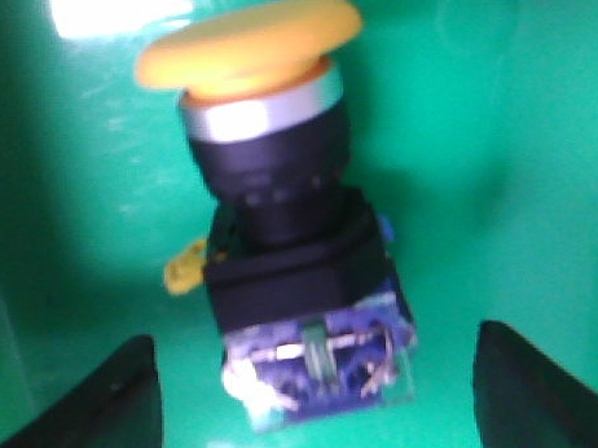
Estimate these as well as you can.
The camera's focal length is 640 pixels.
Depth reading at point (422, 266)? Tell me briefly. The distance from the camera to point (422, 266) is 14.5 centimeters.
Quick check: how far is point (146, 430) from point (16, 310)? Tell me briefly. The distance of point (146, 430) from point (16, 310) is about 5.7 centimeters.
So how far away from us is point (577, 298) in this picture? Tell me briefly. The camera's distance to point (577, 298) comes out to 15.0 centimeters.
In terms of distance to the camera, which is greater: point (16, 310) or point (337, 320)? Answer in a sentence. As for point (16, 310) and point (337, 320), the farther away is point (16, 310).
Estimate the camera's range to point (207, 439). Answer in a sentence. Relative to the camera, point (207, 439) sits at a depth of 15.9 centimeters.
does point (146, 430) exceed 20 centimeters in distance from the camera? nope
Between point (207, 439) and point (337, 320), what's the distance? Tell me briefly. Between point (207, 439) and point (337, 320), the distance is 6.5 centimeters.
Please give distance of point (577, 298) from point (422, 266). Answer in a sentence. The vector from point (577, 298) to point (422, 266) has a length of 3.8 centimeters.
